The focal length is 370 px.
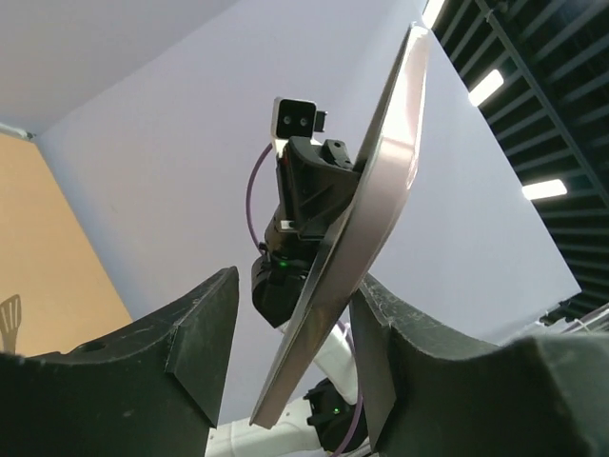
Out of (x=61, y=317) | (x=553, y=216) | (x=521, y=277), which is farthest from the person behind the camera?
(x=553, y=216)

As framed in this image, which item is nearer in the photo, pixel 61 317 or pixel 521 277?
pixel 61 317

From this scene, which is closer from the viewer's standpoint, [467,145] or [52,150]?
[467,145]

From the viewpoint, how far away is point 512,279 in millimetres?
874

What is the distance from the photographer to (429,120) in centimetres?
84.4

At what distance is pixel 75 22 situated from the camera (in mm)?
684

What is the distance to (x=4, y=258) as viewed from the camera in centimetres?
61.6

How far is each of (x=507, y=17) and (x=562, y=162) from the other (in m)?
1.141

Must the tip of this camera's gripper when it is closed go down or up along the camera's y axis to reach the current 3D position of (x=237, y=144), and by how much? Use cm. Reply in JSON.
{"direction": "up", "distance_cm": 22.8}

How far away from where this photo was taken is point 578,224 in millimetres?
3060

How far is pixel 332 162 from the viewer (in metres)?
0.359

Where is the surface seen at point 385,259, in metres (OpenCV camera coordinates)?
(0.183, 0.059, 0.867)

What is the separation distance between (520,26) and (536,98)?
0.500 m

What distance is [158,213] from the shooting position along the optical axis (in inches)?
35.09

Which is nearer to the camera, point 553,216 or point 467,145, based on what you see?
point 467,145

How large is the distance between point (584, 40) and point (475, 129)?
2.020m

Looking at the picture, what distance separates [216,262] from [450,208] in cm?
56.1

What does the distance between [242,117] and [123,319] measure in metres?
0.532

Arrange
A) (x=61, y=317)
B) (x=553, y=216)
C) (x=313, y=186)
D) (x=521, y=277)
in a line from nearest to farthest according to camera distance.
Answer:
(x=313, y=186), (x=61, y=317), (x=521, y=277), (x=553, y=216)

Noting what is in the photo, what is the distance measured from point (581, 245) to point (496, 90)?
150.9 cm

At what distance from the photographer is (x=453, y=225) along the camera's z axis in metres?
0.863

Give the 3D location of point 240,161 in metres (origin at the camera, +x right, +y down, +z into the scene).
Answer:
(-0.158, -0.171, 0.881)

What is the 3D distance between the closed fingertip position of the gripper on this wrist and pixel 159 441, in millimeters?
106

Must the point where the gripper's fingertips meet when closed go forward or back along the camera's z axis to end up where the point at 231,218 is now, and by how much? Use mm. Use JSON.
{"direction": "forward", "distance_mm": 731}

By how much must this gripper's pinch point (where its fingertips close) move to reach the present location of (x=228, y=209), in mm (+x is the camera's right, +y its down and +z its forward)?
(-179, -73, 732)

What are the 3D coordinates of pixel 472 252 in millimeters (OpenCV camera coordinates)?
(387, 44, 867)

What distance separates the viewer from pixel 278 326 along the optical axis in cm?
44.9
